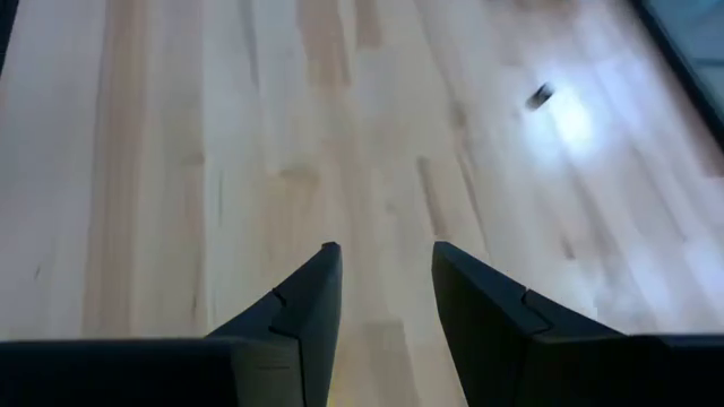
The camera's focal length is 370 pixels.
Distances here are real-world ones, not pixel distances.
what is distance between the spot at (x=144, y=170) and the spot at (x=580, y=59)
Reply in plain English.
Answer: The real-world distance between the spot at (x=144, y=170) and the spot at (x=580, y=59) is approximately 0.497 m.
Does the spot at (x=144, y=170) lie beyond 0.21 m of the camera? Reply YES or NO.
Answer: YES
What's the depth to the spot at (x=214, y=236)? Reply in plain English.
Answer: The z-distance from the camera to the spot at (x=214, y=236) is 0.264 m.
